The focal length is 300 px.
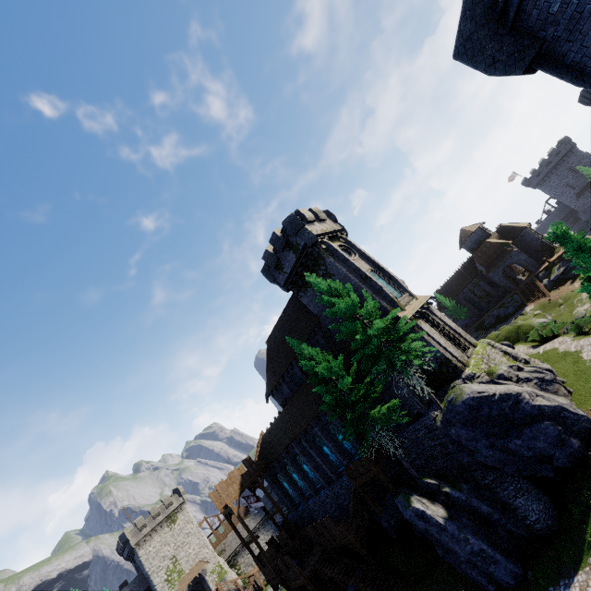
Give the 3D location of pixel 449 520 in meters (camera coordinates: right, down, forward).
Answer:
(9.47, 13.85, 18.20)

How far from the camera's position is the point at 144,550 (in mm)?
50938

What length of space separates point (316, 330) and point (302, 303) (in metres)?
3.98

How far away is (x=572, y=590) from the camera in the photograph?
544 inches

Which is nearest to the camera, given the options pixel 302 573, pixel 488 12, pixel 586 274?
pixel 488 12

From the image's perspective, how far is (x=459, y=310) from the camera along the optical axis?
193 ft

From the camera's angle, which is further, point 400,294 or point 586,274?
point 400,294

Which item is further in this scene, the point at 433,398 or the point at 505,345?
the point at 505,345

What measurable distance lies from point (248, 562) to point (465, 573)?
2173 inches

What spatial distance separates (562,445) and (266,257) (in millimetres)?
25950

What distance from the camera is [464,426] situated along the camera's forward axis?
58.3 ft

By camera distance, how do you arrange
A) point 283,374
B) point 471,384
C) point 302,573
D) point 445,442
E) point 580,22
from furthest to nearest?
point 283,374 → point 302,573 → point 445,442 → point 471,384 → point 580,22

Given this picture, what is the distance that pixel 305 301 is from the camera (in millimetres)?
30547

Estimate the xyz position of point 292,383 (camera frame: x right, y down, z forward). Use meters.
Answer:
(-0.39, 10.56, 35.38)

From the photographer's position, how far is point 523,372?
68.4ft

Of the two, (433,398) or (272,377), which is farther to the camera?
(272,377)

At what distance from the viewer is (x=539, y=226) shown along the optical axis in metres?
76.6

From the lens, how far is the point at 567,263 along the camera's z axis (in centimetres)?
4409

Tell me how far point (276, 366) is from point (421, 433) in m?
18.9

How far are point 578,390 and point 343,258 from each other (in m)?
19.1

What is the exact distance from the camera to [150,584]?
49.7 metres

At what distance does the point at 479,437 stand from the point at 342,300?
11.6m

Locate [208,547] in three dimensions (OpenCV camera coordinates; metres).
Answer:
(-16.13, 46.52, 54.62)
